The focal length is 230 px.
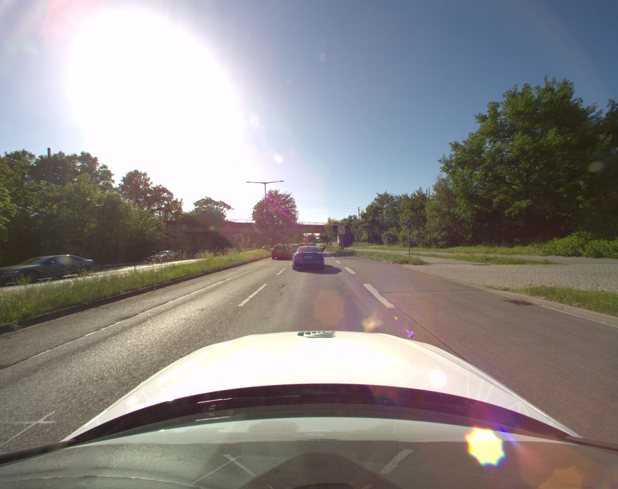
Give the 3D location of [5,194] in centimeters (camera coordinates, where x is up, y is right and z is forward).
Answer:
(372, -2409, 1811)

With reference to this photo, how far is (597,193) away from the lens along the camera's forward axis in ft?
47.4

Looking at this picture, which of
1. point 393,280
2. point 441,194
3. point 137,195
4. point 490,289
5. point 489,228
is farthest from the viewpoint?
point 137,195

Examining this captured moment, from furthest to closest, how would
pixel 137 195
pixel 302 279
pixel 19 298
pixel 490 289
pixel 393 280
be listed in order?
pixel 137 195 → pixel 302 279 → pixel 393 280 → pixel 490 289 → pixel 19 298

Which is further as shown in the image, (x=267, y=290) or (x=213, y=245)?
(x=213, y=245)

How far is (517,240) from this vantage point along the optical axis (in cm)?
1781

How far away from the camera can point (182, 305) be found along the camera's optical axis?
6.01 m

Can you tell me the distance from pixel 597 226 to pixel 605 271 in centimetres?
1045

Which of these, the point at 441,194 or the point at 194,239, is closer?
the point at 441,194

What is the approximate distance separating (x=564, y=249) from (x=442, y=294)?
11.6 meters

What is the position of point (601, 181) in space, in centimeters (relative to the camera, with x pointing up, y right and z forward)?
(367, 1733, 1393)

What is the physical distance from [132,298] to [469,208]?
2275 centimetres

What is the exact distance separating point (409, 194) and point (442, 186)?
6.54 metres

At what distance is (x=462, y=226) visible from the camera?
22.1m

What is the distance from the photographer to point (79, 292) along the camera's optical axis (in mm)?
6140

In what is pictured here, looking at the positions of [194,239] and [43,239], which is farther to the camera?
[194,239]

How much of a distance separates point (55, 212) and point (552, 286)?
135 feet

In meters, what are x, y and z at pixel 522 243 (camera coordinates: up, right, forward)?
(-0.04, 16.10, 17.78)

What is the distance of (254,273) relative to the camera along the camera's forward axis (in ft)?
41.4

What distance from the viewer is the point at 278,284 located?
28.8 feet

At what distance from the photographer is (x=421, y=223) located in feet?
98.1

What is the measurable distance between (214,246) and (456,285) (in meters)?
65.3

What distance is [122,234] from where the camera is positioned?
30.0m
